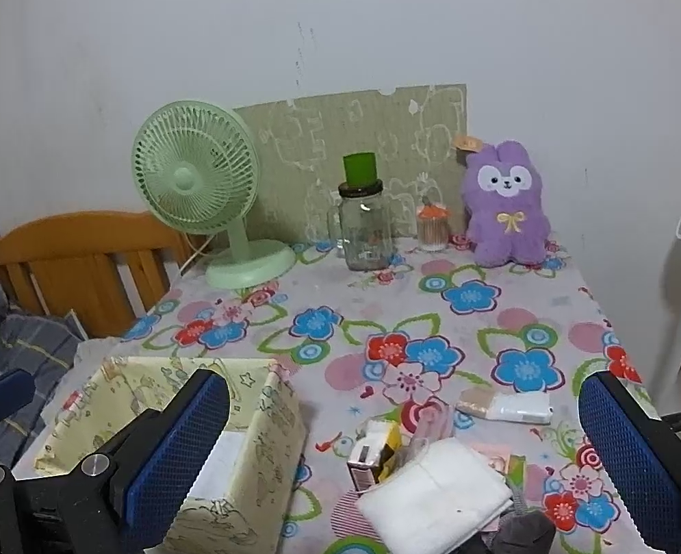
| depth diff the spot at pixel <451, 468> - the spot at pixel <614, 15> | -26.6 cm |
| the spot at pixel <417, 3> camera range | 60.6 cm |
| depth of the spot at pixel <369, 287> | 64.6 cm |
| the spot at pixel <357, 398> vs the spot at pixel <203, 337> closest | the spot at pixel <357, 398> |
